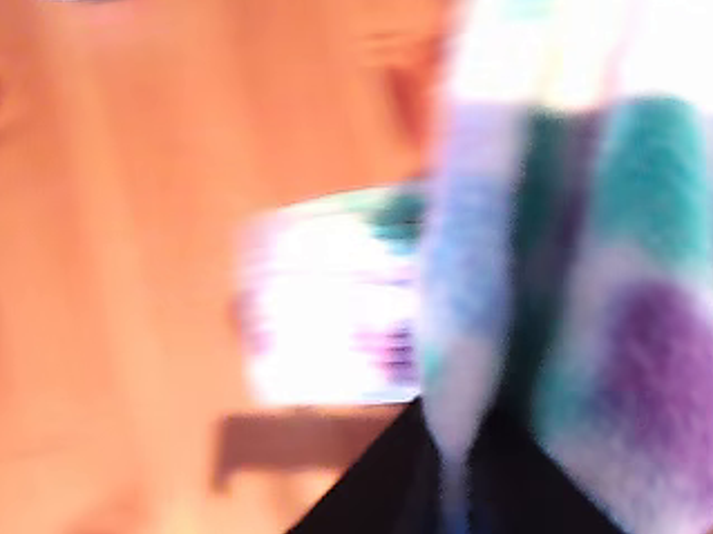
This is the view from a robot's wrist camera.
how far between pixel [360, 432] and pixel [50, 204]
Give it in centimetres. 12.9 centimetres or so.
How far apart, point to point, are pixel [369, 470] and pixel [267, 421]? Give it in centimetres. I'd say 21.1 centimetres.
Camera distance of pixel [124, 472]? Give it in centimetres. 32.1 centimetres.
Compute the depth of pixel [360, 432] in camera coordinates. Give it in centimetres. The camera is 31.1 centimetres from pixel [360, 432].
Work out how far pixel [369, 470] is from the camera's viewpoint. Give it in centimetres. It's roughly 10.9 centimetres from the lens.
